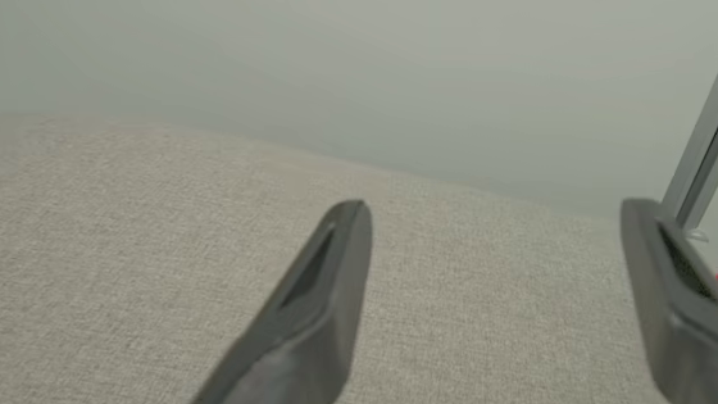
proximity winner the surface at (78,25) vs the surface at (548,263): The surface at (548,263)
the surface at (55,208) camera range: 365mm
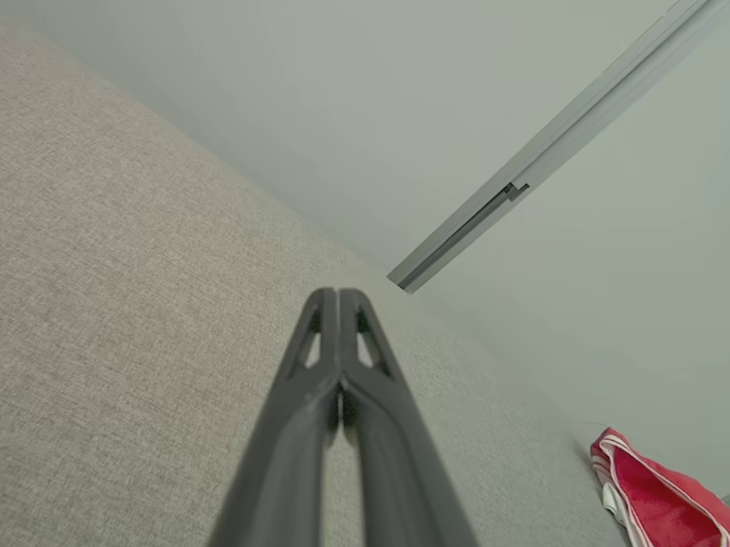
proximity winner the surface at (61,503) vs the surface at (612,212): The surface at (61,503)
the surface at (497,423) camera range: 404mm
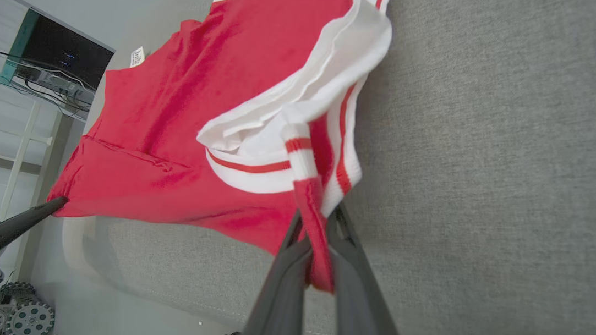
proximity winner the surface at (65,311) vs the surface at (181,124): The surface at (181,124)
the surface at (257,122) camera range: 161mm
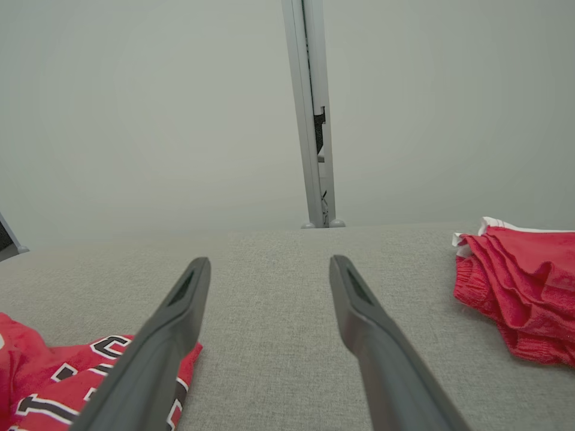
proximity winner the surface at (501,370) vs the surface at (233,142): The surface at (501,370)
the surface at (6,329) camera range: 222mm
